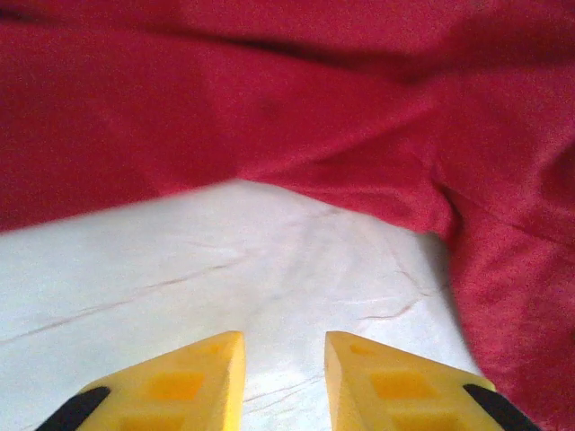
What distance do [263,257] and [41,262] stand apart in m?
0.065

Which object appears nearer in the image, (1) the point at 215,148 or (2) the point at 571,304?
(1) the point at 215,148

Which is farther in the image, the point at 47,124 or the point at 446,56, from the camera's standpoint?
the point at 446,56

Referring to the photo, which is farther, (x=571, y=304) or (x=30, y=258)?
(x=571, y=304)

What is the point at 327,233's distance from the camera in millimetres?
131

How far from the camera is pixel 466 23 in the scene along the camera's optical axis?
131mm

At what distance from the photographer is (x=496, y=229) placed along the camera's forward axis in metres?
0.145

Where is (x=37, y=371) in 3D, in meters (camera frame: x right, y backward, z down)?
(-0.067, -0.096, 0.043)

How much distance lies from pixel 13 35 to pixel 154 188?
51 millimetres

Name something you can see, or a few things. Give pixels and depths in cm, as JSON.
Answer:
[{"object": "red hem", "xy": [359, 202], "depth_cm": 13.3}]

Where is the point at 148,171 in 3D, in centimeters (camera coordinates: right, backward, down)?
(-4.0, -10.4, -1.4)

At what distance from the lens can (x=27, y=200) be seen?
0.301ft

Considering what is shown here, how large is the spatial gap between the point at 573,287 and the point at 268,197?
5.67 inches

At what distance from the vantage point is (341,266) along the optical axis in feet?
0.440

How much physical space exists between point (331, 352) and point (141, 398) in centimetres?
4.2

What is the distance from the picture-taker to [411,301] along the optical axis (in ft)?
0.485

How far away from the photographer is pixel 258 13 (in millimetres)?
110

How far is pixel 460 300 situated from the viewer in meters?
0.154
